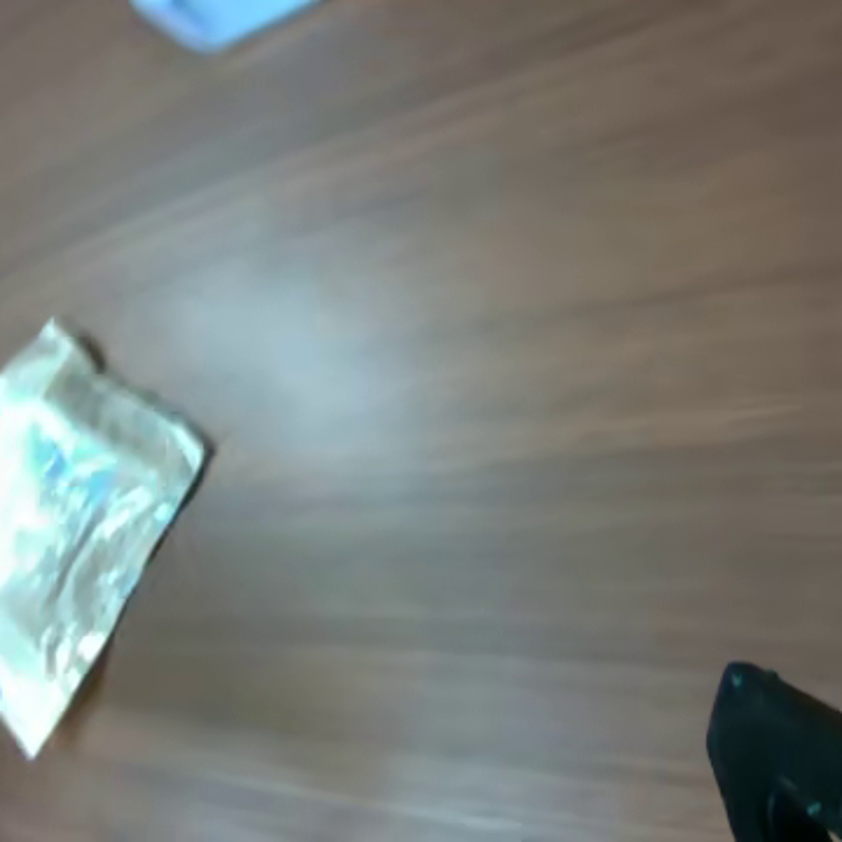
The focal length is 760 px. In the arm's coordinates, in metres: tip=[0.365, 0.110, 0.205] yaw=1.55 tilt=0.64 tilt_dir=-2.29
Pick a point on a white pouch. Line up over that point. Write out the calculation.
White pouch: at (12, 576)
Going straight down, the gripper lands at: (637, 497)
Gap right in the image ≈ -0.335 m
Gap up in the image ≈ -0.067 m
Image right, in the arm's axes = (cos(yaw), sin(yaw)) = (cos(1.55), sin(1.55)) = (0.021, 1.000)
Image up, in the arm's axes = (-sin(yaw), cos(yaw)) = (-1.000, 0.021)
Move = gap right × image right + gap up × image up = -0.335 × (0.021, 1.000) + (-0.067) × (-1.000, 0.021) = (0.060, -0.336) m
Target = tip + move = (0.365, 0.110) + (0.060, -0.336) = (0.425, -0.226) m
Distance to move = √(0.060² + (-0.336)²) = 0.341 m
Lined up to begin with (within 0.02 m)? 0.341 ≥ 0.02, so no
